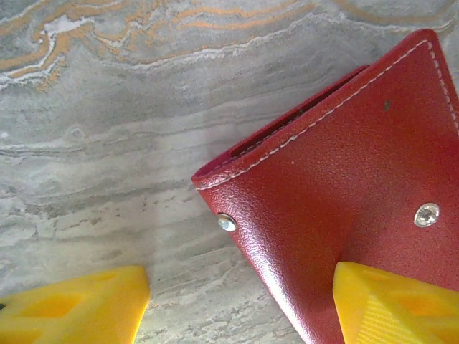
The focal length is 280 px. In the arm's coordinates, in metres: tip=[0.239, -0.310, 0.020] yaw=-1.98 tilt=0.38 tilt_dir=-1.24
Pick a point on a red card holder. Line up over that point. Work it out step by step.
Red card holder: at (325, 188)
Going straight down, the gripper lands at: (231, 267)
Offset right in the picture ≈ 0.023 m
Offset up in the picture ≈ 0.033 m
Picture right, in the arm's axes = (cos(yaw), sin(yaw)) = (cos(-1.98), sin(-1.98)) = (-0.398, -0.917)
Picture up, in the arm's axes = (-sin(yaw), cos(yaw)) = (0.917, -0.398)
Move = offset right * picture right + offset up * picture up = 0.023 * (-0.398, -0.917) + 0.033 * (0.917, -0.398) = (0.021, -0.034) m
Target = tip + move = (0.239, -0.310) + (0.021, -0.034) = (0.260, -0.344) m
Length of the move = sqrt(0.021^2 + (-0.034)^2) = 0.040 m
Lined up already (within 0.02 m)? 0.040 >= 0.02, so no
